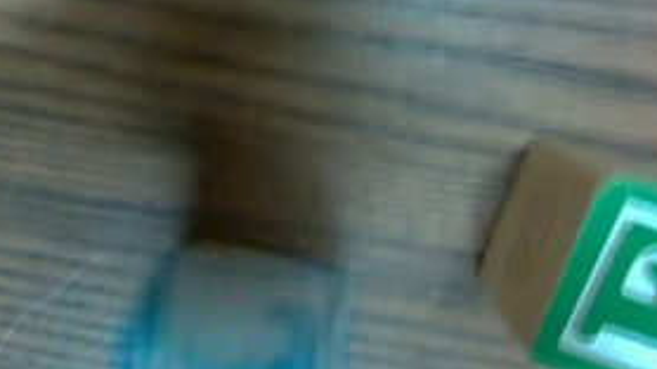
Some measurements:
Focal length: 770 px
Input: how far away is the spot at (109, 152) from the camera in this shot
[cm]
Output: The spot at (109, 152) sits 13.6 cm from the camera.
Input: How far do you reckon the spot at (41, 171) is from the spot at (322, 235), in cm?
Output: The Euclidean distance from the spot at (41, 171) to the spot at (322, 235) measures 5.3 cm.
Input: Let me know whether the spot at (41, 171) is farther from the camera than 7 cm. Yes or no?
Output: Yes.
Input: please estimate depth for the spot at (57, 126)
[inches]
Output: The spot at (57, 126) has a depth from the camera of 5.3 in.
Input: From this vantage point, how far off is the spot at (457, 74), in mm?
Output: The estimated depth of the spot at (457, 74) from the camera is 137 mm.
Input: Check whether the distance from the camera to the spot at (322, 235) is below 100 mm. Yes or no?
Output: No.
